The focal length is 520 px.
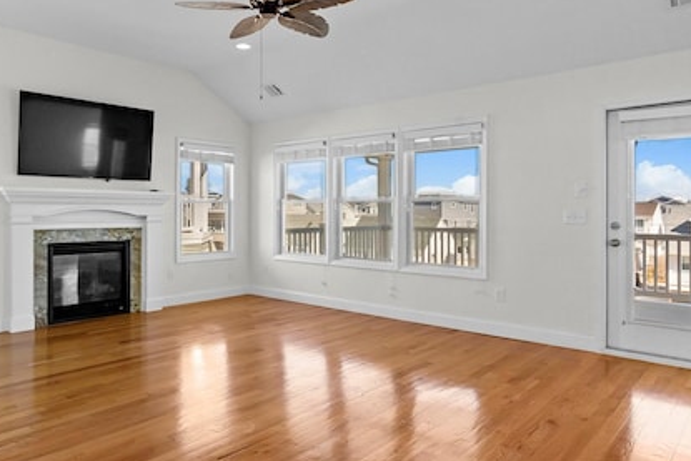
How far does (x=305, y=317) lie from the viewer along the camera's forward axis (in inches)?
243

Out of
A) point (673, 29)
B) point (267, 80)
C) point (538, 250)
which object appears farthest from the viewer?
point (267, 80)

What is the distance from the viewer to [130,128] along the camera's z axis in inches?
238

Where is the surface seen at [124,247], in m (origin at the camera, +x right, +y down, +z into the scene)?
(-2.73, 0.21, 6.12)

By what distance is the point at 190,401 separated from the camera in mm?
3285

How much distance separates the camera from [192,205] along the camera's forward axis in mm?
7034

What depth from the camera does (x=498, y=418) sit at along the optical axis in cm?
322

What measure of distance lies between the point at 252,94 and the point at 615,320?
4.97 m

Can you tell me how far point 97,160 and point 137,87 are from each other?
1094mm

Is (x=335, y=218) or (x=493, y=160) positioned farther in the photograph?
(x=335, y=218)

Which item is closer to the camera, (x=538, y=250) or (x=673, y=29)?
(x=673, y=29)

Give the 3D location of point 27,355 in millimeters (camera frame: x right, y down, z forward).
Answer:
(-2732, 1073, 4182)

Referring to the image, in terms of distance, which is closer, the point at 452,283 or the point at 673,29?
the point at 673,29

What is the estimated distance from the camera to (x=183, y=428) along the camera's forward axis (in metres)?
2.88

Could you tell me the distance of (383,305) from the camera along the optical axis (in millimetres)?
6364

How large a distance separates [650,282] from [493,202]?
60.8 inches

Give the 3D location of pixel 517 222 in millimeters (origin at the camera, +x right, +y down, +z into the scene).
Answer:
(1696, -79, 5403)

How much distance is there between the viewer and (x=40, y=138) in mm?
5254

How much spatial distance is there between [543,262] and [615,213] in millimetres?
750

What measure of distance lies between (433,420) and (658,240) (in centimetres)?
284

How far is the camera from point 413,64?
5.56 metres

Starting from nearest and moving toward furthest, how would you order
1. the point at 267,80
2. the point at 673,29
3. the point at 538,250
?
the point at 673,29
the point at 538,250
the point at 267,80

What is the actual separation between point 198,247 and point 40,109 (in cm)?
271
